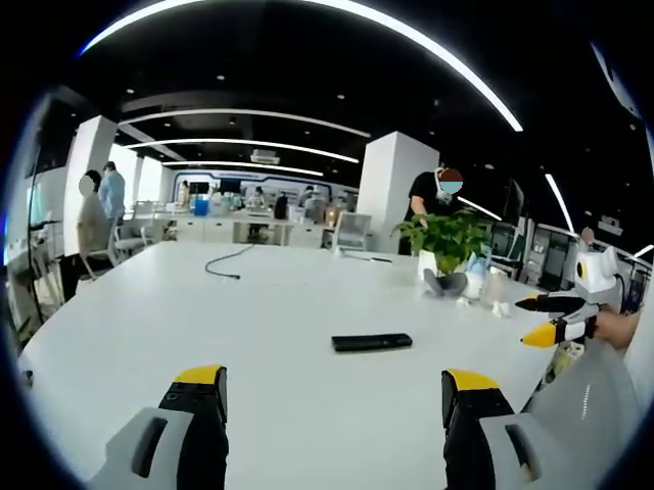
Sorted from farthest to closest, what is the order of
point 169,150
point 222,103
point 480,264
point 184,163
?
point 184,163, point 169,150, point 222,103, point 480,264

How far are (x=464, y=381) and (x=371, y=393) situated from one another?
0.203m

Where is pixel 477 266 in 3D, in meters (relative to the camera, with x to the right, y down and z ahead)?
(0.505, 0.010, 0.676)

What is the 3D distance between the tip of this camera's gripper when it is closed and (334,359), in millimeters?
213

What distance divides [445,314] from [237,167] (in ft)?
18.016

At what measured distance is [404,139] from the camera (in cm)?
281.1

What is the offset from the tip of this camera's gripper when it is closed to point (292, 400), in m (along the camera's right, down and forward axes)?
(-0.053, 0.114, 0.095)

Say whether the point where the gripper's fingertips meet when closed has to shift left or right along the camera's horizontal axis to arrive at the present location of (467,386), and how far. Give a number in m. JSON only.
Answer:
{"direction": "right", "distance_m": 0.064}

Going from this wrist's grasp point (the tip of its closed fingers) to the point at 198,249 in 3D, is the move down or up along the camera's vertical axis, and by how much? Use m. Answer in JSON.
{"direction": "up", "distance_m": 0.115}

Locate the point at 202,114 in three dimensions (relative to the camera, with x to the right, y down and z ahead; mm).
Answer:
(-2301, -2524, 2453)

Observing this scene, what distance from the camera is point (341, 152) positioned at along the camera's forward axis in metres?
4.452

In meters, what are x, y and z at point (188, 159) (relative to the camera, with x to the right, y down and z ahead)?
(-3.705, -2.573, 3.916)

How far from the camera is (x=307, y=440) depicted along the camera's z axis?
166 mm

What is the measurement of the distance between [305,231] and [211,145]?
353.9 centimetres

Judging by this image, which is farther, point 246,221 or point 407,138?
point 407,138

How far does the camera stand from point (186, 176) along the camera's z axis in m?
3.996

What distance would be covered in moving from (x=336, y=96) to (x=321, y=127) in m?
1.106

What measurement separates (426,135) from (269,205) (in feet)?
10.363

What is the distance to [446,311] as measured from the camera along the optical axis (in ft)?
1.828

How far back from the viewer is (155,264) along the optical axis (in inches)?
21.27

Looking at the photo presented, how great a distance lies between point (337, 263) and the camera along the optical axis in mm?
934

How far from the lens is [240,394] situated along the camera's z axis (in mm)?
207

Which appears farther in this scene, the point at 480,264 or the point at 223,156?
the point at 223,156

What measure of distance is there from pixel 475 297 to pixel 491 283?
0.309ft

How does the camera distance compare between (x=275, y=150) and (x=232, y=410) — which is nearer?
(x=232, y=410)

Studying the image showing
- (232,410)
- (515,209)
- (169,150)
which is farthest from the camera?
(169,150)

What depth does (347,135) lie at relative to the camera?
11.716ft
